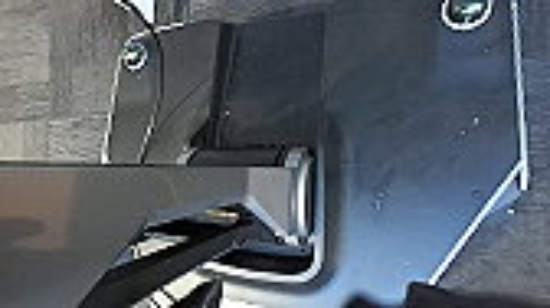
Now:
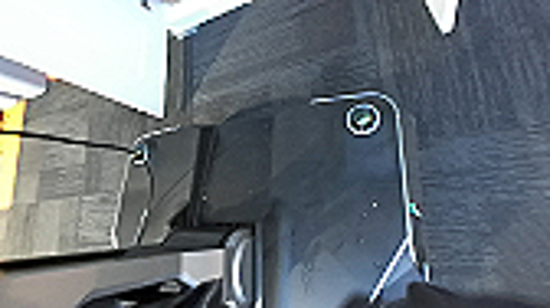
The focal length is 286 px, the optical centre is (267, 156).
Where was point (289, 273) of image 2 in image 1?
[354, 203]
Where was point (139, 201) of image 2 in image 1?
[136, 117]
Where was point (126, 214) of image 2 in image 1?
[119, 134]
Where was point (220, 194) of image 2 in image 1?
[249, 110]
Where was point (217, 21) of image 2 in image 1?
out of view
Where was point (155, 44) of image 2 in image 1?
out of view
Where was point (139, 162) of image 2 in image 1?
[134, 67]
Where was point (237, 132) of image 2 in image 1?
[268, 32]
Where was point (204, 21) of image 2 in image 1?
out of view
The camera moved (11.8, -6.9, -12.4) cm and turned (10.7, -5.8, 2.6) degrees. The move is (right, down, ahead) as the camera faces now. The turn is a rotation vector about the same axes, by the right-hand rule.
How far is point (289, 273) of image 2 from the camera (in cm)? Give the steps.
In image 1: (354, 203)
Lens distortion: small
Without the rotation = (354, 203) rotated by (-10.7, 5.8, -2.6) degrees = (396, 258)
Shift in x = 396 - 289 = 107 px
Pixels from centre = 396 - 267 = 129 px
Depth = (focal length * move right - pixels from centre * move ahead) / shift = (286 * 11.8 - 129 * (-12.4)) / 107 = (3374.8 - (-1599.6)) / 107 = 4974.4 / 107 = 46.5 cm
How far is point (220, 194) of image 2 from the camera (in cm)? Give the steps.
In image 1: (249, 110)
Lens distortion: small
Without the rotation = (249, 110) rotated by (-10.7, 5.8, -2.6) degrees = (277, 164)
Shift in x = 277 - 220 = 57 px
Pixels from centre = 277 - 267 = 10 px
Depth = (focal length * move right - pixels from centre * move ahead) / shift = (286 * 11.8 - 10 * (-12.4)) / 57 = (3374.8 - (-124)) / 57 = 3498.8 / 57 = 61.4 cm
